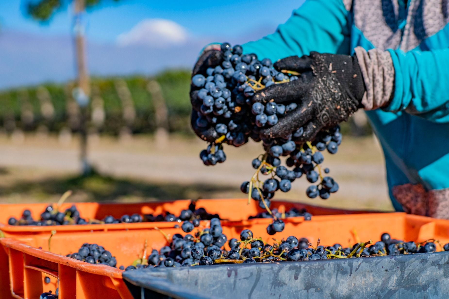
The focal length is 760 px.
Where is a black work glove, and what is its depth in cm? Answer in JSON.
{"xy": [315, 93], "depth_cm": 104.0}
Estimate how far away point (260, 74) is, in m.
1.07
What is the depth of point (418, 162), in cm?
120.7
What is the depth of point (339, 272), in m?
0.85
